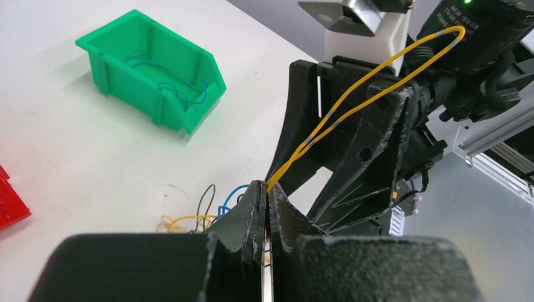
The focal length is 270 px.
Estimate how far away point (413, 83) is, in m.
0.158
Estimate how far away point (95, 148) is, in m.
0.364
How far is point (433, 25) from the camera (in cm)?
18.9
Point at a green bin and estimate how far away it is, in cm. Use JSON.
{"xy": [123, 88], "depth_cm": 39.1}
